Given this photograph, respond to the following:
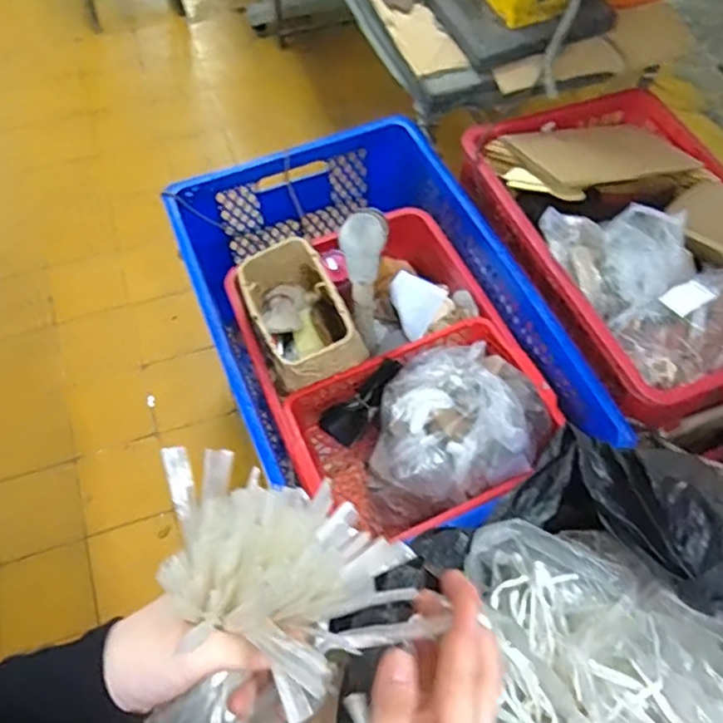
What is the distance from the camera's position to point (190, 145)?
78.95 inches

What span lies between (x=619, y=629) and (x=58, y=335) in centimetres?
153.2

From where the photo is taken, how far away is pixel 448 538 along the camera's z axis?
0.680 metres

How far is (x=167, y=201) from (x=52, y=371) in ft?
2.430

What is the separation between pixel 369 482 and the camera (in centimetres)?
103.4

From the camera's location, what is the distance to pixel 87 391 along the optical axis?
1.627m

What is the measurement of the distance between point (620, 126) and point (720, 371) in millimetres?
555

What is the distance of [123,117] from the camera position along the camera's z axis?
2.038 metres

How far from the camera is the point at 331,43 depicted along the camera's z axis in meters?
2.110

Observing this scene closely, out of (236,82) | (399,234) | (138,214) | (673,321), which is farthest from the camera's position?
(236,82)

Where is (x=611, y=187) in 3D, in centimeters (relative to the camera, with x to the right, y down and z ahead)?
(43.2, -30.1, 112.0)

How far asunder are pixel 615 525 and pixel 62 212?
177.5 centimetres

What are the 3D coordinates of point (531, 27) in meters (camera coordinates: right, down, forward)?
(0.297, -0.584, 1.131)

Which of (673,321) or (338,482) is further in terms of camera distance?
(338,482)

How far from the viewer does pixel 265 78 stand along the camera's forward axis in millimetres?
2174

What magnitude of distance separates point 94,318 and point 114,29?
1101 millimetres

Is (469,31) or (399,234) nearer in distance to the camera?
(469,31)

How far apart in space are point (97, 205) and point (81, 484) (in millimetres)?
842

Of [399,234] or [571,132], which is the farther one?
[399,234]

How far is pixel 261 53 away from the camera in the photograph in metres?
2.198

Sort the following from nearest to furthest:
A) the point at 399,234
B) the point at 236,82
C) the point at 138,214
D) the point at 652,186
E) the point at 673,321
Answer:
the point at 673,321 → the point at 652,186 → the point at 399,234 → the point at 138,214 → the point at 236,82

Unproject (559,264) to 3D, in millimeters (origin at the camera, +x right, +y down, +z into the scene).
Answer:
(310, -151, 1013)

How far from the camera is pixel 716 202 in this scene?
3.431 ft
